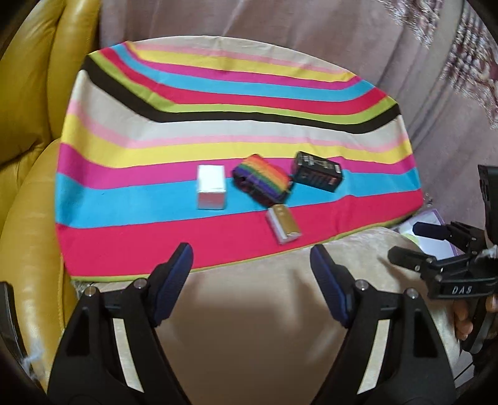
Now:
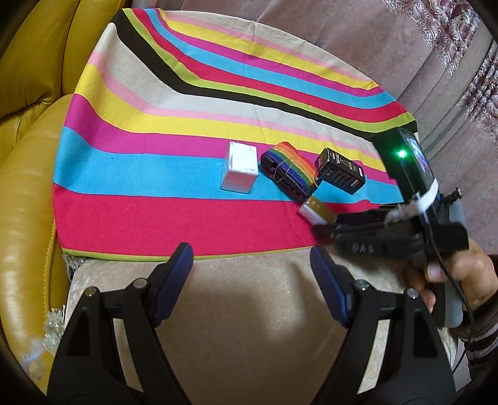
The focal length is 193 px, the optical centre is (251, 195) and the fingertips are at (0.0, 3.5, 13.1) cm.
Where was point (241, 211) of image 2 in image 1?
[216, 226]
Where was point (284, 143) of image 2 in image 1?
[253, 155]
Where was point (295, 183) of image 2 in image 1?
[265, 193]
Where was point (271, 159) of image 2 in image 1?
[240, 174]
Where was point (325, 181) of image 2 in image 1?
[302, 184]
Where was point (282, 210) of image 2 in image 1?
[256, 220]
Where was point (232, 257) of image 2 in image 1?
[210, 269]
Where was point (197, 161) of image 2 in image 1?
[175, 186]
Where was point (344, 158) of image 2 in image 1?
[318, 158]
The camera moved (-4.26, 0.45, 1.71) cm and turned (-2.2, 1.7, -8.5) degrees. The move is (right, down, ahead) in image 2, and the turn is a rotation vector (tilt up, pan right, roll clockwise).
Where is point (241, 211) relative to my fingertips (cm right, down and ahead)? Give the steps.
Match in image 1: (216, 226)
Lens distortion: small
Without the rotation = (216, 226) rotated by (2.2, -1.7, 8.5) degrees = (207, 213)
Parallax in x = 207 - 241 = -34 px
Pixels from centre = 207 - 251 = -44 px
Depth = (focal length · move right - pixels from centre · move ahead) / parallax = (193 · (-4.26) - (-44) · 1.71) / (-34) = (-822.18 - (-75.24)) / (-34) = -746.94 / (-34) = 22.0 cm
Right of the camera = (x - centre x) · depth / focal length = (241 - 251) · 22.0 / 193 = -1.1 cm
Down from the camera = (y - centre y) · depth / focal length = (211 - 195) · 22.0 / 193 = 1.8 cm
From the fingertips = (right, down, depth) - fingertips = (-1.1, 1.8, 22.0) - (0.0, 3.5, 13.1) = (-1.1, -1.7, 8.9) cm
Between the fingers? no
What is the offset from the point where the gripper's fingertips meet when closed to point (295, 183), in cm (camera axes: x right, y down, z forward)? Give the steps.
Match in image 1: (265, 193)
Lens distortion: small
Without the rotation = (265, 193) rotated by (2.2, -1.7, 8.5) degrees = (260, 187)
Parallax in x = 260 - 295 = -35 px
Pixels from centre = 260 - 251 = 9 px
Depth = (focal length · move right - pixels from centre · move ahead) / parallax = (193 · (-4.26) - 9 · 1.71) / (-35) = (-822.18 - 15.39) / (-35) = -837.57 / (-35) = 23.9 cm
Right of the camera = (x - centre x) · depth / focal length = (295 - 251) · 23.9 / 193 = 5.4 cm
Down from the camera = (y - centre y) · depth / focal length = (183 - 195) · 23.9 / 193 = -1.5 cm
From the fingertips = (right, down, depth) - fingertips = (5.4, -1.5, 23.9) - (0.0, 3.5, 13.1) = (5.4, -5.0, 10.8) cm
Between the fingers? no
